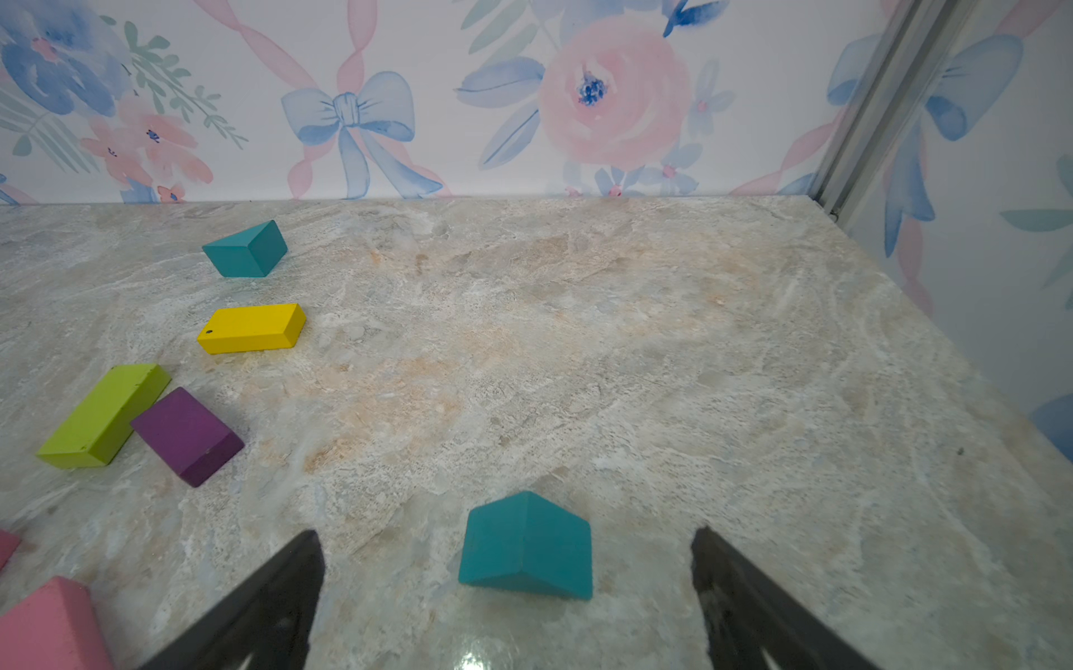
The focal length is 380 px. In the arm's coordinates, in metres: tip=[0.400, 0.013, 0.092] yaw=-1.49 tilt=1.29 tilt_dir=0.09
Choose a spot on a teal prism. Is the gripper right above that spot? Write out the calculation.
Teal prism: at (525, 545)
Where the gripper would land: (523, 631)
Gap right in the image: about 0.002 m
Gap up in the image: about 0.020 m
Image right, in the arm's axes = (cos(yaw), sin(yaw)) = (cos(-1.49), sin(-1.49)) = (0.081, -0.997)
Image up, in the arm's axes = (-sin(yaw), cos(yaw)) = (0.997, 0.081)
Move = gap right * image right + gap up * image up = 0.002 * (0.081, -0.997) + 0.020 * (0.997, 0.081) = (0.020, 0.000) m
Goal = tip + move = (0.400, 0.013) + (0.020, 0.000) = (0.420, 0.013) m
Length of the move = sqrt(0.020^2 + 0.000^2) = 0.02000 m
Lined up (within 0.02 m)? 0.02000 >= 0.02, so no
